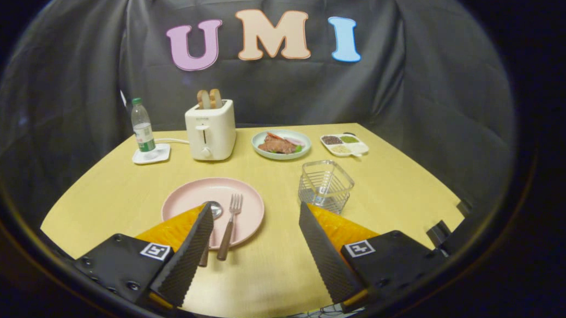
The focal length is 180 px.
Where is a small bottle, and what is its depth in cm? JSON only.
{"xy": [139, 114], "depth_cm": 47.6}
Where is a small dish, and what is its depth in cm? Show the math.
Location: (296, 138)
Edges: (252, 144), (311, 144)
Size in the image = 311 − 252 = 59 px
True size ≈ 20.5 cm
Depth = focal length × true size ÷ size in the image = 180 × 20.5 ÷ 59 = 62.5 cm
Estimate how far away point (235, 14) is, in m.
0.672
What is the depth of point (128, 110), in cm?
85.3
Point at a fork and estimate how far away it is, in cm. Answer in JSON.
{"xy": [236, 199], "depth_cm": 36.2}
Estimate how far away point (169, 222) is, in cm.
10.0
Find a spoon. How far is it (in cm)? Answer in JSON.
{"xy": [217, 209], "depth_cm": 32.6}
